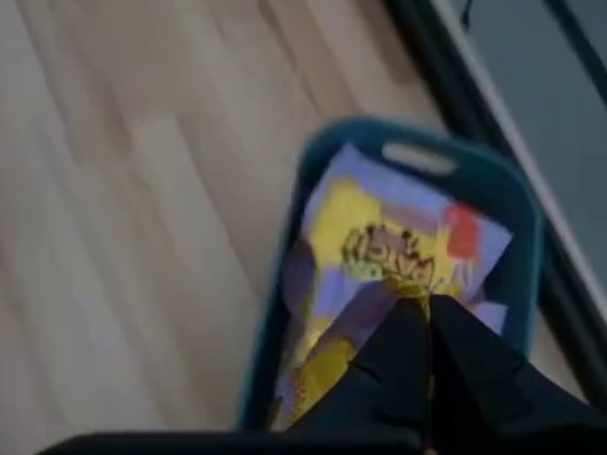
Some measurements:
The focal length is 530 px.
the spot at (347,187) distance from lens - 22 centimetres
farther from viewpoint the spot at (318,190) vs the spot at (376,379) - the spot at (318,190)
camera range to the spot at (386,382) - 7 centimetres
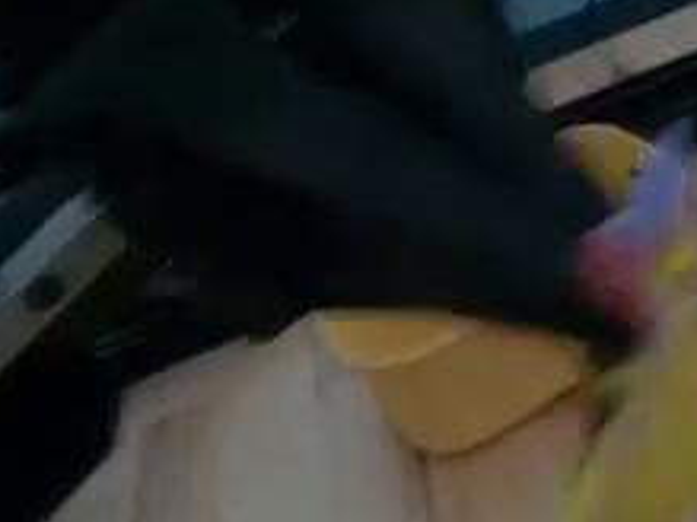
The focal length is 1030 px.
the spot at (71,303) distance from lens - 17 centimetres
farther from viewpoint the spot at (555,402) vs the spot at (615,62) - the spot at (615,62)
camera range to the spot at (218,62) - 14 centimetres
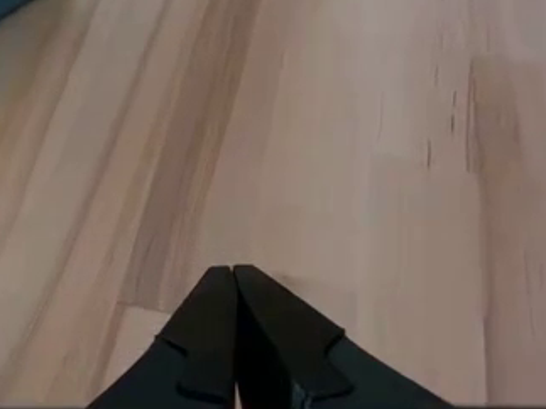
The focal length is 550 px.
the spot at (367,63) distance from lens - 29 centimetres
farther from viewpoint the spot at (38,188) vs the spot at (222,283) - the spot at (38,188)
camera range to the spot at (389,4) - 31 centimetres
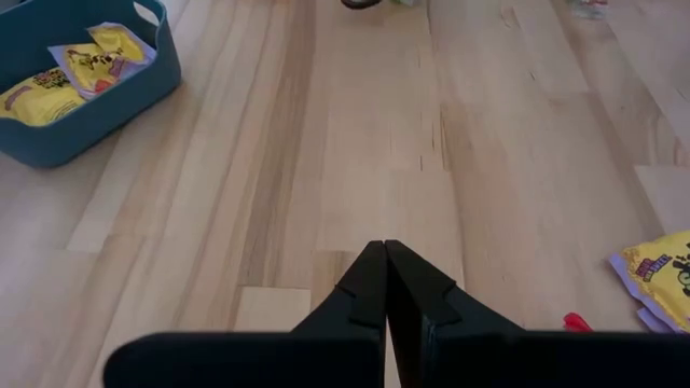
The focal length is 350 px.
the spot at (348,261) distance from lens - 22 centimetres
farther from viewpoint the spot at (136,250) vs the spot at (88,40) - the spot at (88,40)
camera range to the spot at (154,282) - 21 centimetres
